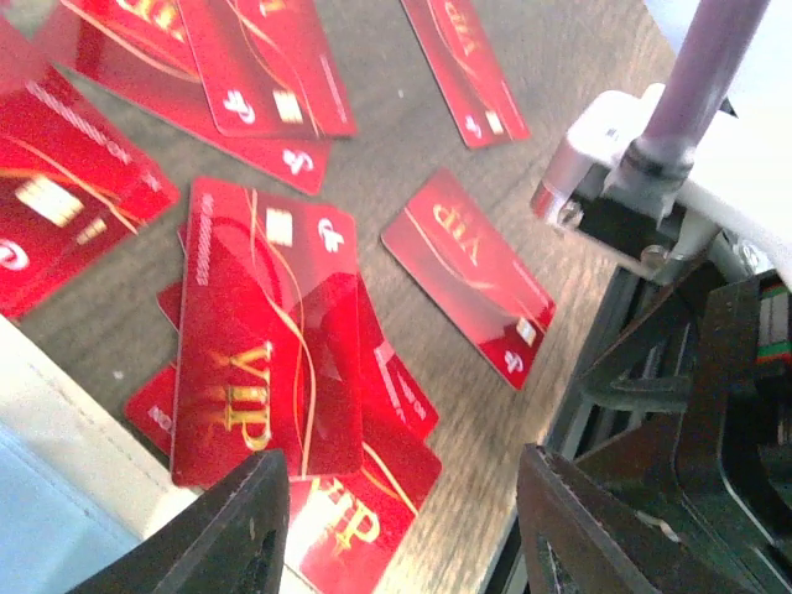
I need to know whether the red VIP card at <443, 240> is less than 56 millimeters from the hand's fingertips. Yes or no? no
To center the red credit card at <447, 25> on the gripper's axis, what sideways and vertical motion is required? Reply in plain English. It's 22 millimeters to the right and 95 millimeters up.
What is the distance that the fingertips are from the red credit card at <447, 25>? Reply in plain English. 224 millimeters, roughly.
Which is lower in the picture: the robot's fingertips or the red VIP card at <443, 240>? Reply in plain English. In the picture, the robot's fingertips appear lower than the red VIP card at <443, 240>.
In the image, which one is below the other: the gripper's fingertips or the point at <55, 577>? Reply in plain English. The point at <55, 577> appears below the gripper's fingertips in the image.
